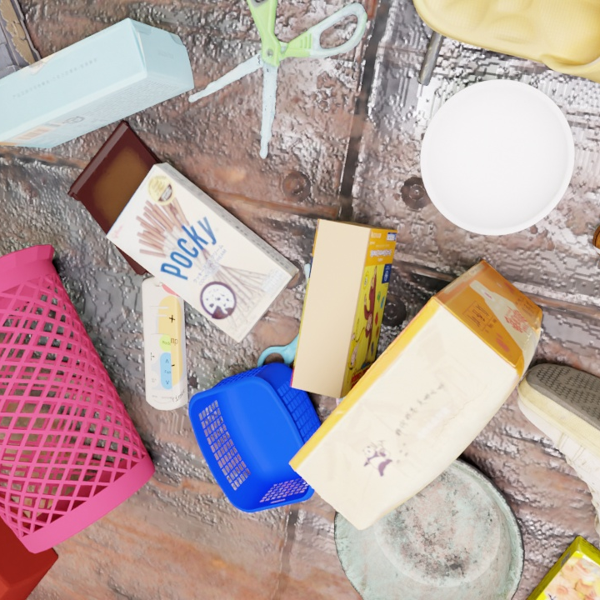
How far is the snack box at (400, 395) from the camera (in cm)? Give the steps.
Edge pixels: (519, 291), (330, 505)
True span ≈ 19.8 cm
Span in pixels = √((519 - 330)² + (505 - 291)²) = 286 px
Focal length ≈ 760 px
Depth = focal length · true span / span in pixels = 760 · 19.8 / 286 = 52.6 cm
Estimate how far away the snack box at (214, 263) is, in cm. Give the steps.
Edge pixels: (130, 197), (269, 308)
True span ≈ 15.2 cm
Span in pixels = √((269 - 130)² + (308 - 197)²) = 178 px
Depth = focal length · true span / span in pixels = 760 · 15.2 / 178 = 64.9 cm
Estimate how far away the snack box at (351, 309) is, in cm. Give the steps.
Edge pixels: (356, 223), (327, 396)
True span ≈ 13.7 cm
Span in pixels = √((356 - 327)² + (396 - 223)²) = 175 px
Depth = focal length · true span / span in pixels = 760 · 13.7 / 175 = 59.5 cm
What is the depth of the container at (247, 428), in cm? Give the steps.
Edge pixels: (234, 374), (289, 504)
True span ≈ 12.1 cm
Span in pixels = √((289 - 234)² + (504 - 374)²) = 141 px
Depth = focal length · true span / span in pixels = 760 · 12.1 / 141 = 65.2 cm
